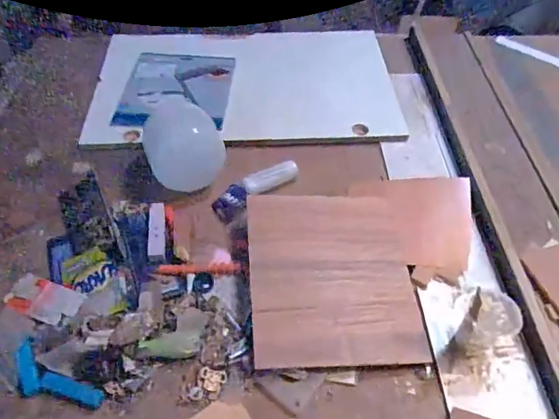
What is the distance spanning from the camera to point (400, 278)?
28.94 inches

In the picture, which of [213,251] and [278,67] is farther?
[278,67]

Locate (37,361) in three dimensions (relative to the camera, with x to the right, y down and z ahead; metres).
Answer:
(-0.330, 0.207, 0.633)

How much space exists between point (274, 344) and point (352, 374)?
116 millimetres

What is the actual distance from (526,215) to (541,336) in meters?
0.227

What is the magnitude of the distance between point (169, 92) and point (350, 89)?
39.7 centimetres

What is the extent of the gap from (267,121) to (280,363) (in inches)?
20.40

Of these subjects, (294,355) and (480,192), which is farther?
(480,192)

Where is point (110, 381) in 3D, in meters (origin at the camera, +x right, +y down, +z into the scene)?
(-0.226, 0.230, 0.621)

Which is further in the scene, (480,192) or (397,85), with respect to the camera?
(397,85)

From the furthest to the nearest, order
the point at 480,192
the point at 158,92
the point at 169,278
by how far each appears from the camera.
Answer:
1. the point at 158,92
2. the point at 480,192
3. the point at 169,278

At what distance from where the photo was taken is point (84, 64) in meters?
1.002

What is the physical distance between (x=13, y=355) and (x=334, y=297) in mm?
453

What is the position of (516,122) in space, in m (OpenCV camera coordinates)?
(0.507, -0.187, 1.002)

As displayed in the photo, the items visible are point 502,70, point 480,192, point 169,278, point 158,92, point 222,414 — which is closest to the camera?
point 222,414

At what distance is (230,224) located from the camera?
0.799 meters

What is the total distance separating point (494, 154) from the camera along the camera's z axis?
89.8 centimetres

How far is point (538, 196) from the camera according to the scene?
0.848 m

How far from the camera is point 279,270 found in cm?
68.9

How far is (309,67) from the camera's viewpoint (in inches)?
42.68

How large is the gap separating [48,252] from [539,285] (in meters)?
0.767

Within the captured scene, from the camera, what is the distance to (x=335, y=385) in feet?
2.105

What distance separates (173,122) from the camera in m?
0.801
